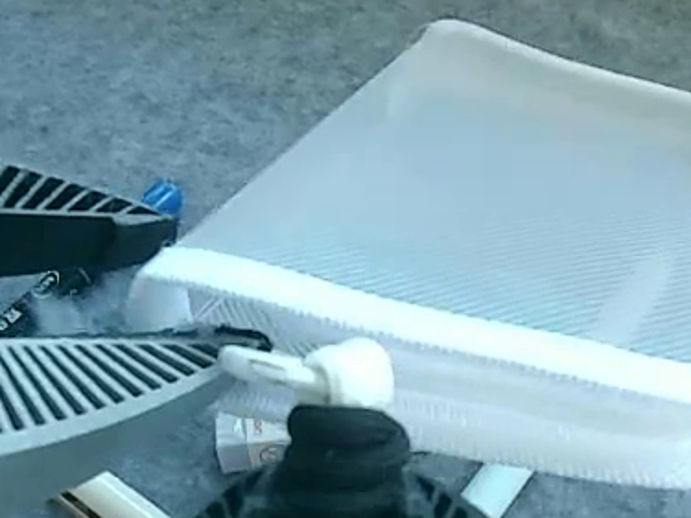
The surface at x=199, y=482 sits 23 centimeters from the camera.
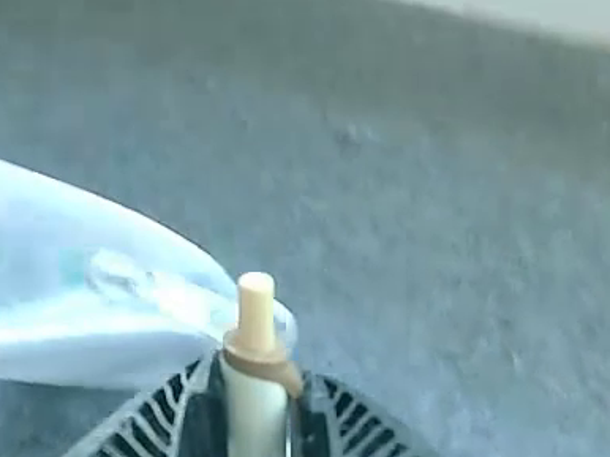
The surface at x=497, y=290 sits 36 centimeters from the camera.
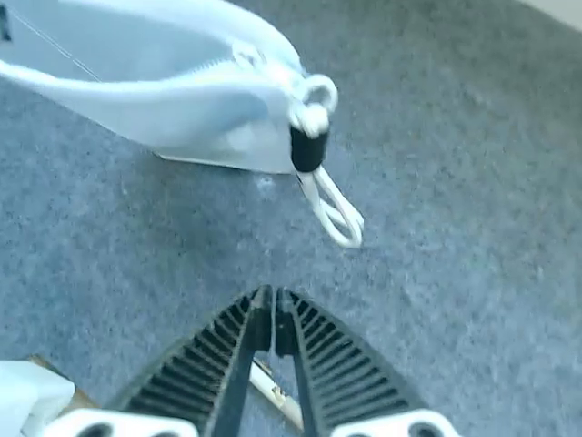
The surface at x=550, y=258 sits 32 centimeters from the camera.
